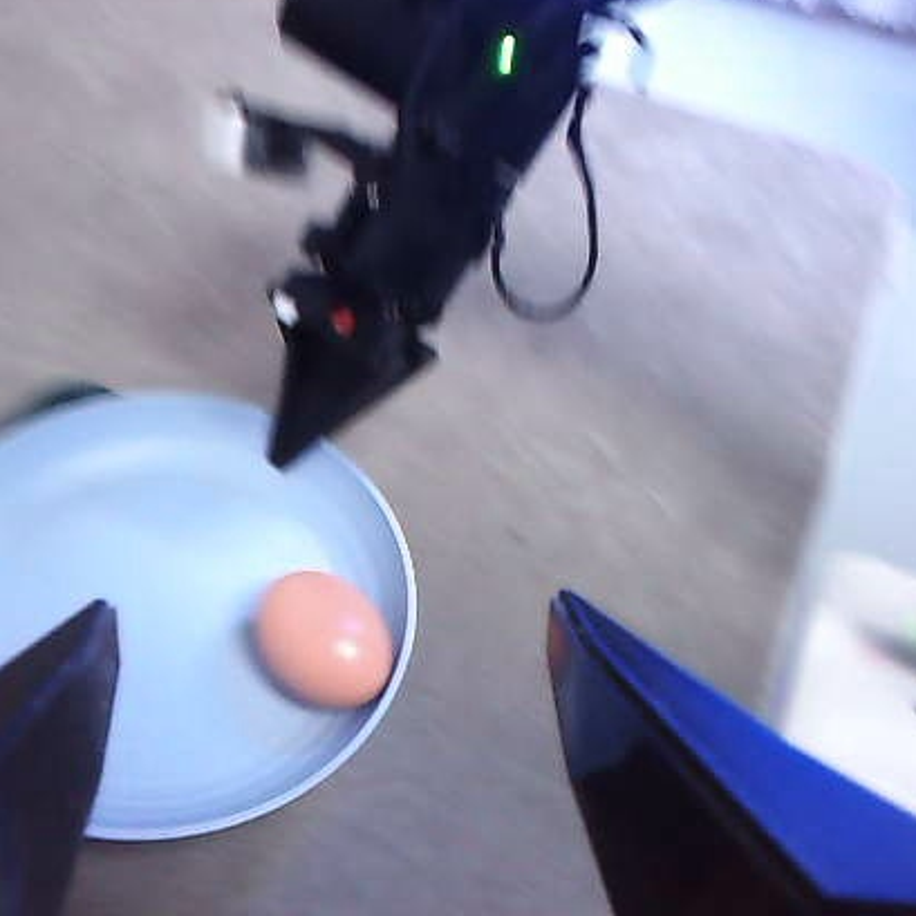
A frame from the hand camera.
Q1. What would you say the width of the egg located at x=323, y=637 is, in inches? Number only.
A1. 2.1

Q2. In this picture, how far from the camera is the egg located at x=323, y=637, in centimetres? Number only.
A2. 40.0

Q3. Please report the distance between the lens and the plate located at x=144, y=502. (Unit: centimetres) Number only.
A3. 47.5

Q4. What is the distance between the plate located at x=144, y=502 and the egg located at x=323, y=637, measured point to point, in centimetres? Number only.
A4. 12.2

